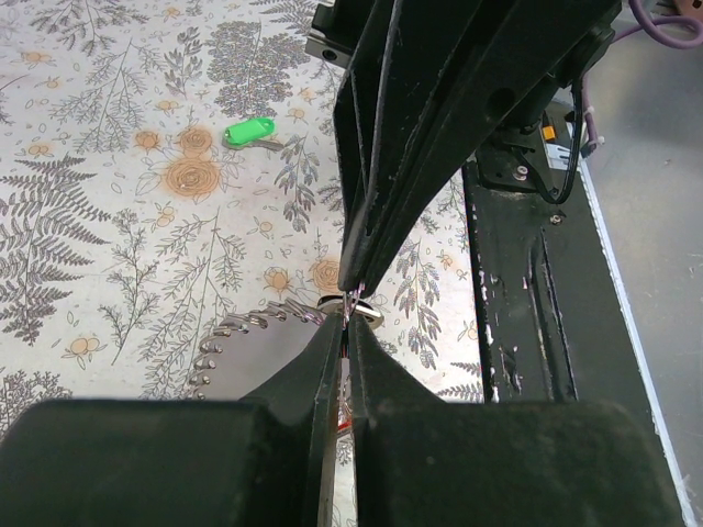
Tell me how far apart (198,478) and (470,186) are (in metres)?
0.388

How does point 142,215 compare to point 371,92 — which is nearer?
point 371,92

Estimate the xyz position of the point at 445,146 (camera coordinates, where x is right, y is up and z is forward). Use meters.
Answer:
(0.027, 0.036, 0.125)

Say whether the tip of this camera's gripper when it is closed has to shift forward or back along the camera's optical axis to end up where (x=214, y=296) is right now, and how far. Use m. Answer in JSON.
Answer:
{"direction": "forward", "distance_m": 0.149}

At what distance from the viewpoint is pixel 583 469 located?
0.031 m

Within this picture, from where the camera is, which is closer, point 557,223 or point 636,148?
point 557,223

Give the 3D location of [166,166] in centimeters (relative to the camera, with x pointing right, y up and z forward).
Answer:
(-15.3, 8.4, 34.7)

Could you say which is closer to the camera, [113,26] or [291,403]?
[291,403]

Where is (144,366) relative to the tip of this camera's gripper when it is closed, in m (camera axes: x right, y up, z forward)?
(-0.128, -0.043, 0.118)

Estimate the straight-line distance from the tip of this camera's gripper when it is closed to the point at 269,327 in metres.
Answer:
0.032

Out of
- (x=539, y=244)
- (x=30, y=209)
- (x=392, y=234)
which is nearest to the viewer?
(x=392, y=234)

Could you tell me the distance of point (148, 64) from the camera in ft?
1.323

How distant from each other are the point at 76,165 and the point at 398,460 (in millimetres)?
386

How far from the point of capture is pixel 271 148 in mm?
374

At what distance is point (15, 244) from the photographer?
0.293m

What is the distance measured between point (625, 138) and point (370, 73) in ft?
1.403

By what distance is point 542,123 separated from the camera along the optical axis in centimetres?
46.2

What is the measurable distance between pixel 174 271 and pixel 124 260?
3.6 cm

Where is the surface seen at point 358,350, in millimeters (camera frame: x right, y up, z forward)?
(1, -20, 107)

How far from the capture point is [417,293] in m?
0.325

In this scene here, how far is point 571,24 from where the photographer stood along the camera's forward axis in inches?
3.94

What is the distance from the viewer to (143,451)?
0.032 meters

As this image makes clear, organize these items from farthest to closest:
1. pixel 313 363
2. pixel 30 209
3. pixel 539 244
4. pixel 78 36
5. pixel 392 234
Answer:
pixel 78 36
pixel 539 244
pixel 30 209
pixel 392 234
pixel 313 363

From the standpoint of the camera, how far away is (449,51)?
0.361 feet

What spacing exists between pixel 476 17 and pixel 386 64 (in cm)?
2.5

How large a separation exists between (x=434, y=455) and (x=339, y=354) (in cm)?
7.9

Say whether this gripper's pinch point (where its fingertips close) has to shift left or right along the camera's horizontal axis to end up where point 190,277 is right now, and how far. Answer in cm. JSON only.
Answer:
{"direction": "left", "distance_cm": 11.2}
